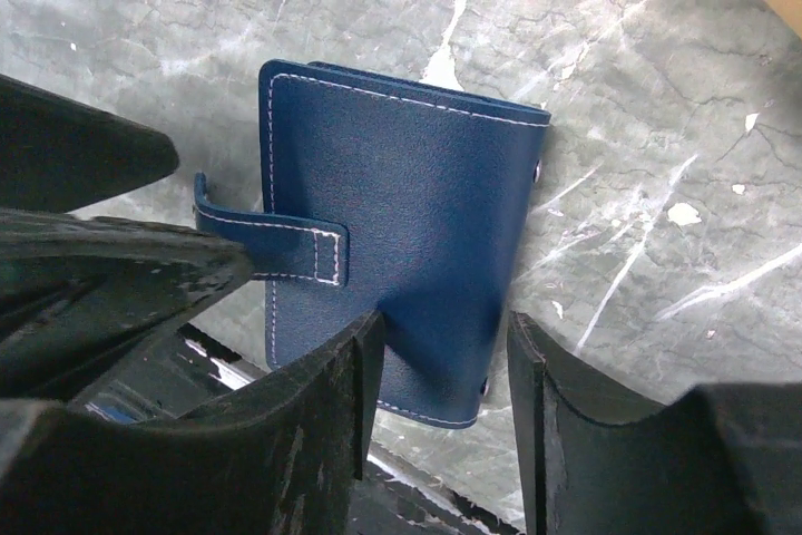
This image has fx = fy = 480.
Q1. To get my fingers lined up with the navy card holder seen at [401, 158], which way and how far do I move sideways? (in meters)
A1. 0.011 m left

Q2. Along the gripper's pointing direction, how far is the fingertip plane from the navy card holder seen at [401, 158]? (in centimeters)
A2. 2.3 cm

